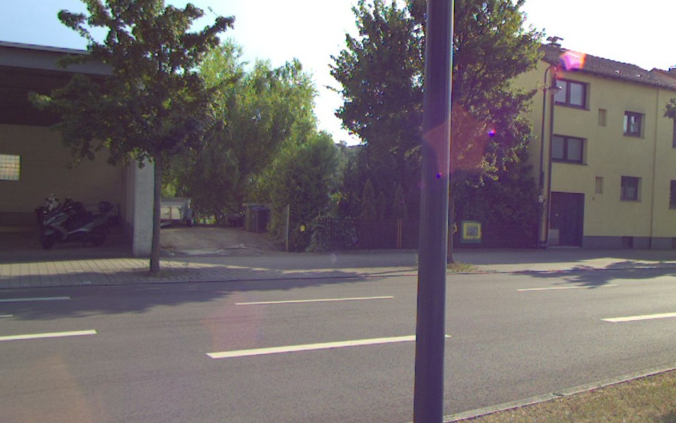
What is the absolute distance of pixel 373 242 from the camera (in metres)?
22.0

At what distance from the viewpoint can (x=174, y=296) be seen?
1076 cm

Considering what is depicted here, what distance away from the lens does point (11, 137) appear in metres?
33.6

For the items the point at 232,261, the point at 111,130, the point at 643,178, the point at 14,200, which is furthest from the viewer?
the point at 14,200

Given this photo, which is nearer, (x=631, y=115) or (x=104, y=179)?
(x=631, y=115)

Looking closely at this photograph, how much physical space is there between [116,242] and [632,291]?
1481 centimetres

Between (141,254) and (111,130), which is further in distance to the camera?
(141,254)

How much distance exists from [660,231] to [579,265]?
12.5 metres

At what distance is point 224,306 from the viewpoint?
968 centimetres

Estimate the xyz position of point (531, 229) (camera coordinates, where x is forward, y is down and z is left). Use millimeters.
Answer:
(25245, 702, -7809)

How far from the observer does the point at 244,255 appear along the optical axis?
17629 mm

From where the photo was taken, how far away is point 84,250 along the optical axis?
1760 centimetres

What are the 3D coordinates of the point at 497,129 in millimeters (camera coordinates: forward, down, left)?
(18286, -2294, -4625)

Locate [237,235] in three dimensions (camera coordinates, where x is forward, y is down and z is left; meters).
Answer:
(22.50, 0.79, 3.46)

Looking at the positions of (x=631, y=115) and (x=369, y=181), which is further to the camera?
(x=631, y=115)

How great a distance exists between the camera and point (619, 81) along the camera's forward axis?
1063 inches

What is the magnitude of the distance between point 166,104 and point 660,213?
927 inches

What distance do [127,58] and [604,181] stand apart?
2042cm

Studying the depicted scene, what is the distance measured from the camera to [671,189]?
2930 cm

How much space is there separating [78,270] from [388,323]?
27.2 ft

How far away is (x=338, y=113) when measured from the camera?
1674cm

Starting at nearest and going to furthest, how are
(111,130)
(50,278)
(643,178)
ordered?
(50,278) < (111,130) < (643,178)

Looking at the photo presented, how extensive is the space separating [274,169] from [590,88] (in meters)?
13.6
